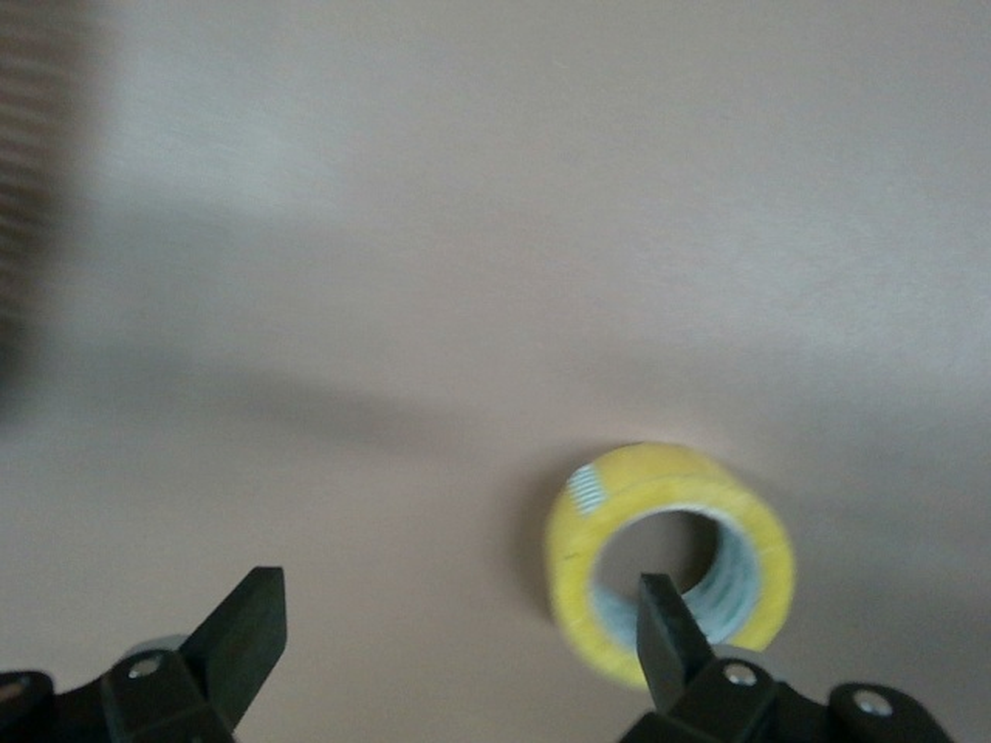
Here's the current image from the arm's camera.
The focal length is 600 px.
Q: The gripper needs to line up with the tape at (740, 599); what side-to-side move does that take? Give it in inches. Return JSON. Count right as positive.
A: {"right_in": 5}
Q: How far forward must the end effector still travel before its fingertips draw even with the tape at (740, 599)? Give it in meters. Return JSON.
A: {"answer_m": 0.12}
